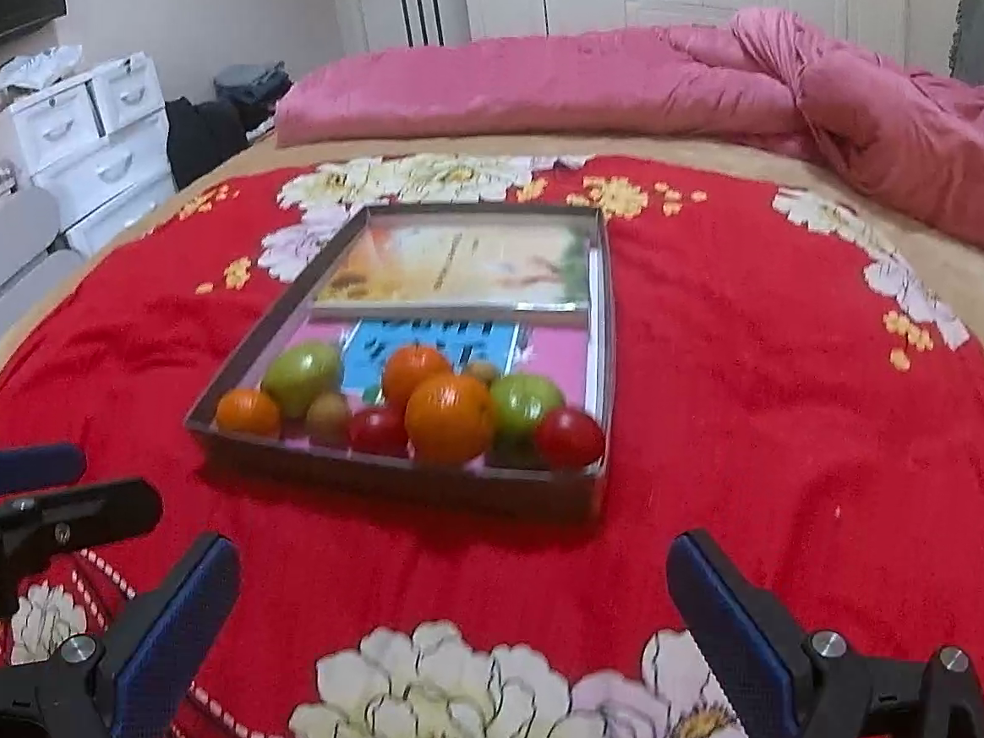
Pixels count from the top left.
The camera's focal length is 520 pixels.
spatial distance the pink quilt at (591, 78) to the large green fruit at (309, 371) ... 705 mm
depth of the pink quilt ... 703 mm
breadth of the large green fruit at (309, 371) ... 46 mm
